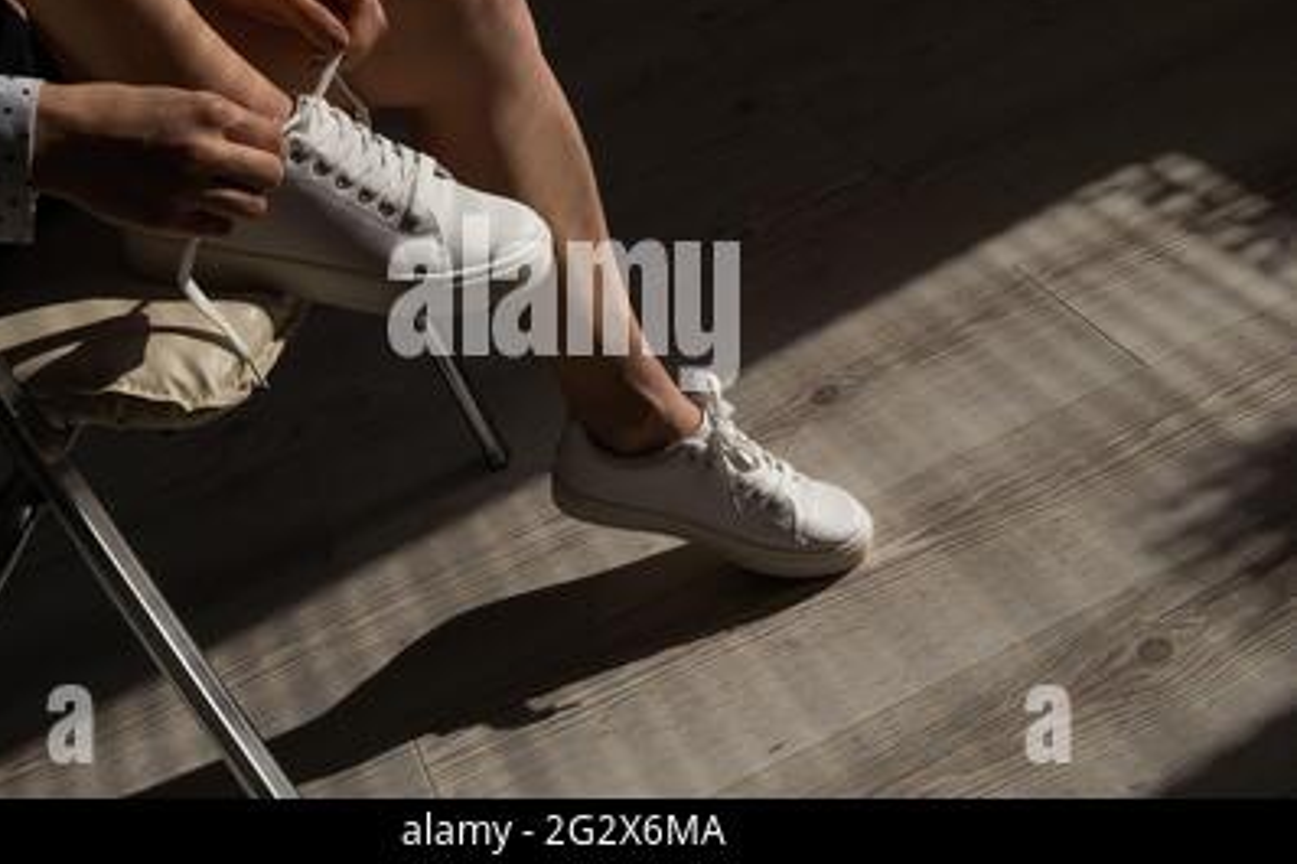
- depth to the white sneaker at (356, 223): 1.5 m
